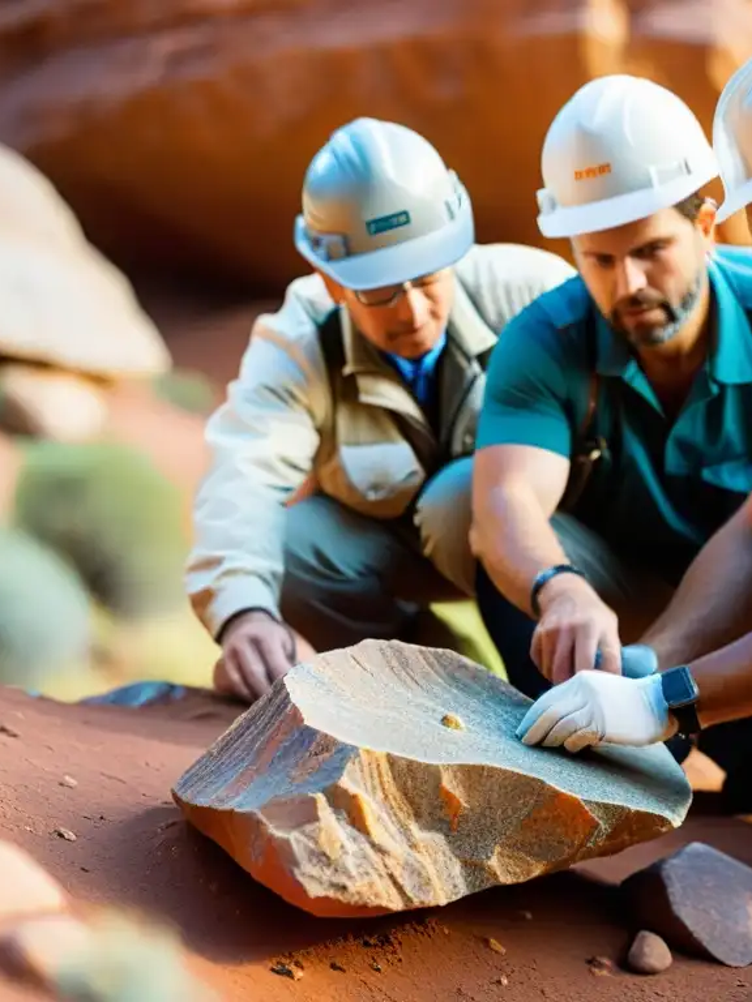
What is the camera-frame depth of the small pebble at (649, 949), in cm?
208.8
